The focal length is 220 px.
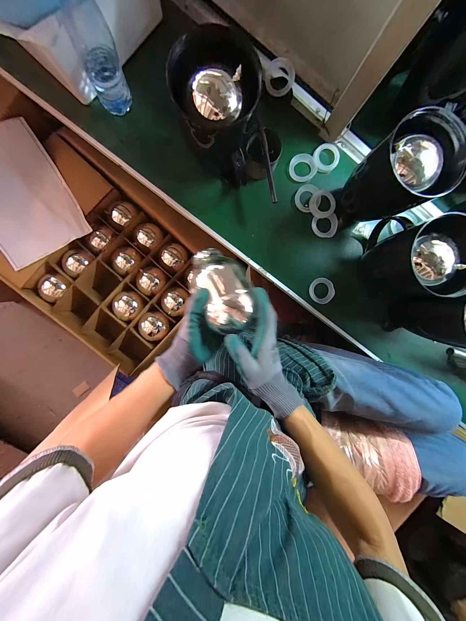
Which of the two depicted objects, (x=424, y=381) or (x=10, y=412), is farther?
(x=10, y=412)

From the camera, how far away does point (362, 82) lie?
0.37 metres

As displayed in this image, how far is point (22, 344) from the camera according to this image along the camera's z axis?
1.23 meters

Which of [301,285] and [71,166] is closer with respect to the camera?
[301,285]

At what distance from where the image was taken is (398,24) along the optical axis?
0.29 metres

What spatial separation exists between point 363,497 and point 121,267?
81.0 cm

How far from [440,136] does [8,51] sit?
80.4cm

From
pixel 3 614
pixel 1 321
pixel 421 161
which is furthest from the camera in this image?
pixel 1 321

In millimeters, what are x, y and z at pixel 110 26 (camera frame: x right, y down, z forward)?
(-214, -496, 384)

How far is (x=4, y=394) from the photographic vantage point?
123.1 cm

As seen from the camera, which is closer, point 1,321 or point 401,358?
point 401,358

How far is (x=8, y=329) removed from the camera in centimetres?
119.7

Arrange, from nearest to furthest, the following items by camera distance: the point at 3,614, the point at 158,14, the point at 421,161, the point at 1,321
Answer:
the point at 3,614, the point at 421,161, the point at 158,14, the point at 1,321

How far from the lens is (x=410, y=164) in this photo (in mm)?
366

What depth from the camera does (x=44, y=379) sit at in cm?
127.1

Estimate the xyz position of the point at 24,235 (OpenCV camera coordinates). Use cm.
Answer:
(-64.0, -23.1, 67.4)

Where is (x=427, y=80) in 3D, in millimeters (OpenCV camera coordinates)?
(379, -449, 428)

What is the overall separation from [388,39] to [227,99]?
0.23 m

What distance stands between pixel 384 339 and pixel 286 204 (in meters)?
0.42

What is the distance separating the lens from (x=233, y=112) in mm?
336

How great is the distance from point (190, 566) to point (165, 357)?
0.857 feet

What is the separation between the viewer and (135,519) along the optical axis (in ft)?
0.42

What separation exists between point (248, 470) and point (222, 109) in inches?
18.72
